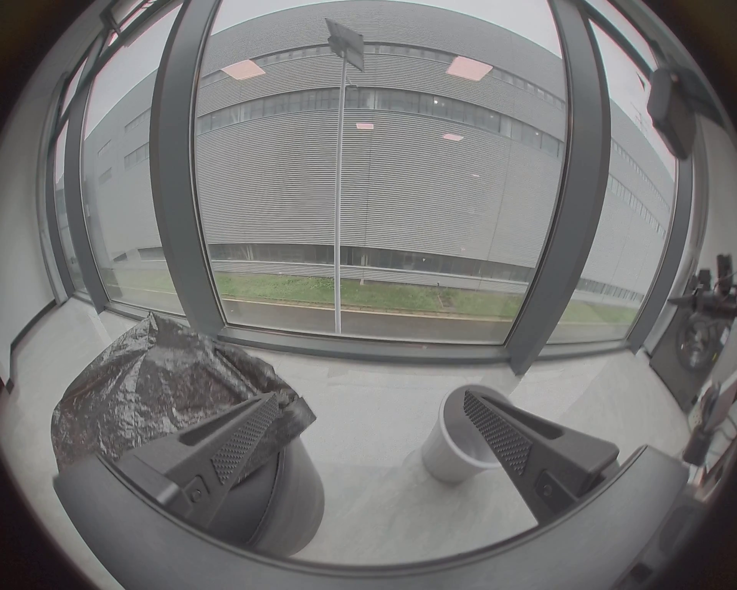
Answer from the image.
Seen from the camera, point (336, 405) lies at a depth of 62.0 centimeters.
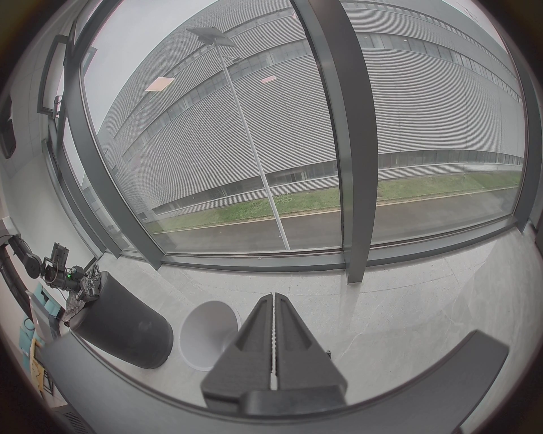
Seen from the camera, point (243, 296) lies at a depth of 66.0 centimeters.
